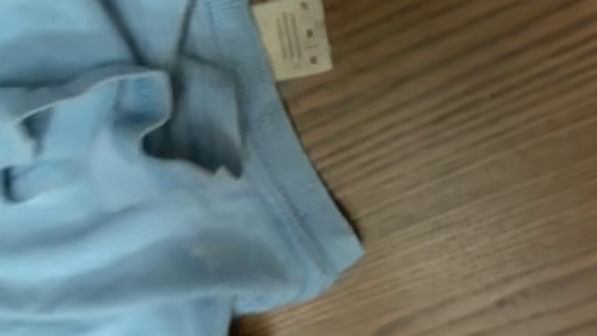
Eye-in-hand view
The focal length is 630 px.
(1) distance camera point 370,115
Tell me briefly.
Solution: Maybe 0.219 m.
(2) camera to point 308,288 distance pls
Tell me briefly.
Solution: I'd estimate 0.239 m.
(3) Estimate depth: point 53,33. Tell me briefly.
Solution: 0.201 m, roughly.
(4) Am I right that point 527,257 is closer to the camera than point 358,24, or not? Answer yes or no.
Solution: No
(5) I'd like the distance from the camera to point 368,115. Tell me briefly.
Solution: Approximately 0.219 m.
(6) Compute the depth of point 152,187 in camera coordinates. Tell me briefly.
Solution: Approximately 0.225 m.
